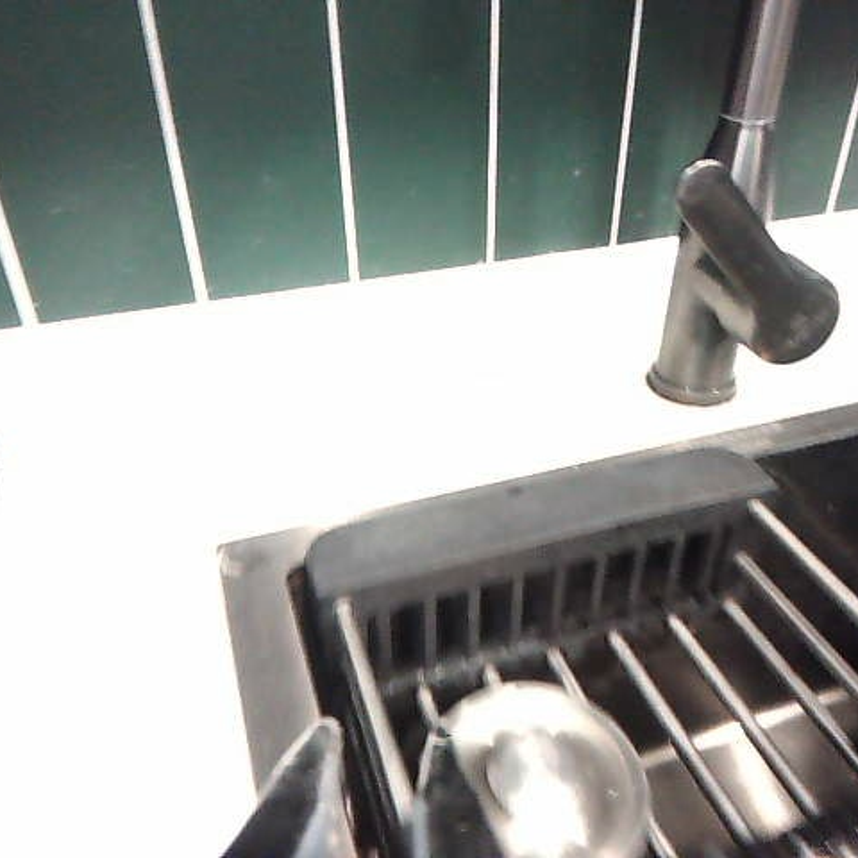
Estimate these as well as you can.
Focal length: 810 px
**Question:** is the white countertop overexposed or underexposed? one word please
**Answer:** overexposed

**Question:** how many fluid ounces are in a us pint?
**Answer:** there are 16 fluid ounces in a us pint.

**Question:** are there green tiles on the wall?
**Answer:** yes, the wall is covered in green tiles.

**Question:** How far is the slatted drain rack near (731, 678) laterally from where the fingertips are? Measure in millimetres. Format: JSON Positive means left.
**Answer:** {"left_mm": -133}

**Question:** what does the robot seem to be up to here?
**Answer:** handling a clear glass item at the sink rack

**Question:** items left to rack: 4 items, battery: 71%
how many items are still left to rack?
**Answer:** there are 4 items left to rack.

